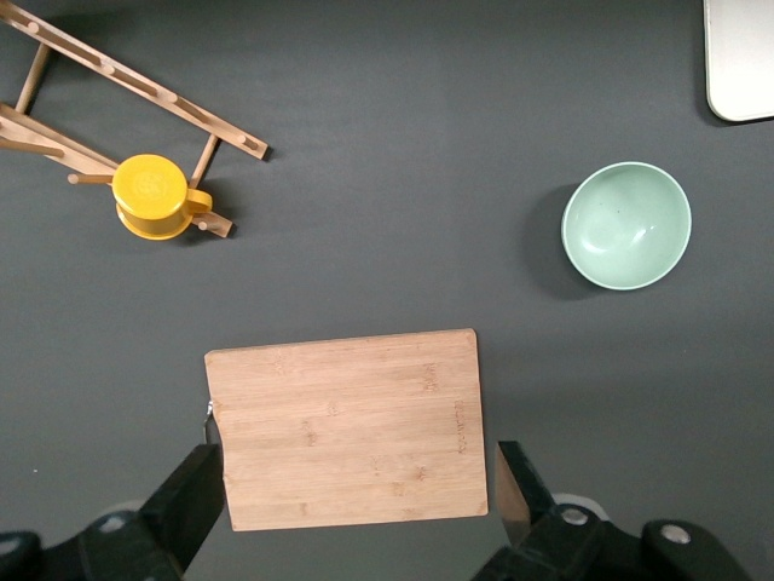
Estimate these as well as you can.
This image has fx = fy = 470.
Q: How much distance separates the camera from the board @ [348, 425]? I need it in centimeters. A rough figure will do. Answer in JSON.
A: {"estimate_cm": 57}
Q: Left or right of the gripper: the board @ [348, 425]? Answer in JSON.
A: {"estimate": "left"}
